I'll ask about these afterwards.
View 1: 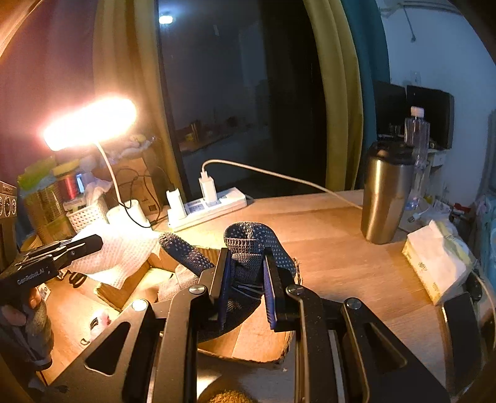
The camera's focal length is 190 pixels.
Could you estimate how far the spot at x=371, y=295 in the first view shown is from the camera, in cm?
19.9 centimeters

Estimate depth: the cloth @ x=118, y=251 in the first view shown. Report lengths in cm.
17.3 centimeters

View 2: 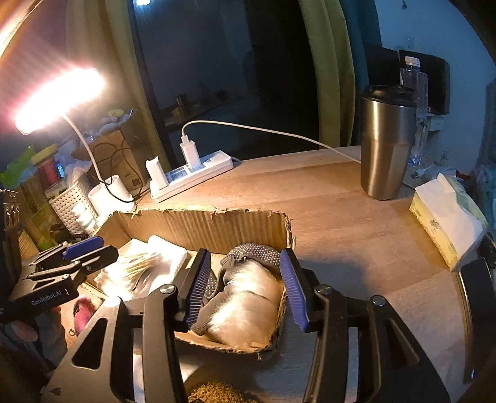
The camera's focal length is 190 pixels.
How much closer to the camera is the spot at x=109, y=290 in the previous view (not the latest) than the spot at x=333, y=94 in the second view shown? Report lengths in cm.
43.3 centimeters

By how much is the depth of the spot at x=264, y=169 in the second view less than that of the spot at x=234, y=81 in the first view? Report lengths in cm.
28.5 centimeters

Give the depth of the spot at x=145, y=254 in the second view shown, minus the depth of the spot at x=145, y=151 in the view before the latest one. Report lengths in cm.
-24.3 centimeters

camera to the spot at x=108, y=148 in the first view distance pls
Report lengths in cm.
42.7 centimeters

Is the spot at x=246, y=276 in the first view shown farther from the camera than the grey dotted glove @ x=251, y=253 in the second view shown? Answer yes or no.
no

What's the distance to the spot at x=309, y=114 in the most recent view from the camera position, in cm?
75.5 centimeters

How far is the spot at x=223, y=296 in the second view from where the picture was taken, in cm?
14.3 centimeters

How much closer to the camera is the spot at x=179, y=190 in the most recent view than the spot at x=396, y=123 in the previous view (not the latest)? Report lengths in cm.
62.0 centimeters

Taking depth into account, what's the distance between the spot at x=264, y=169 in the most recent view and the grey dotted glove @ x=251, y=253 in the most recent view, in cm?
24.1 centimeters

